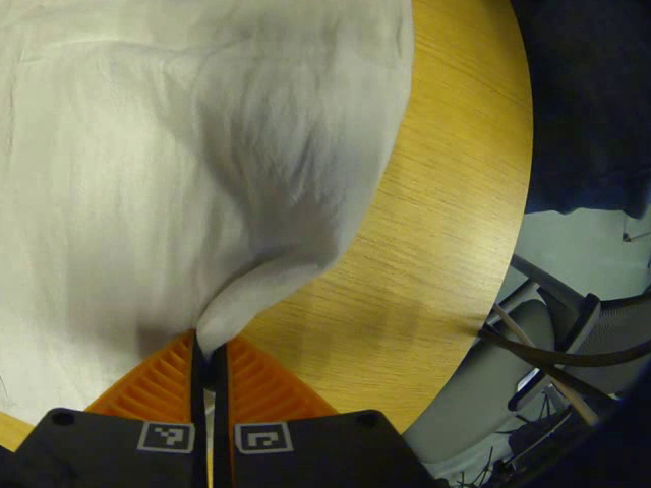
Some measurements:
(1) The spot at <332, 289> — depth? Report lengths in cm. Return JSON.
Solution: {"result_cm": 14.2}
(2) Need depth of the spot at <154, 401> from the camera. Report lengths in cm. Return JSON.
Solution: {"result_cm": 8.1}
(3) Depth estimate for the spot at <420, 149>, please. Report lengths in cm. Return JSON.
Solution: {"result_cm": 13.9}
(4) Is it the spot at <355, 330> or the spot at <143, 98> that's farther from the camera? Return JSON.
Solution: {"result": "spot at <355, 330>"}
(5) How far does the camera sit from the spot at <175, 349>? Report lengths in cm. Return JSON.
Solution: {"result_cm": 11.4}
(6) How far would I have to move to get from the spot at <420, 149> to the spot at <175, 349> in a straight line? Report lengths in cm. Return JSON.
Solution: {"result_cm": 14.1}
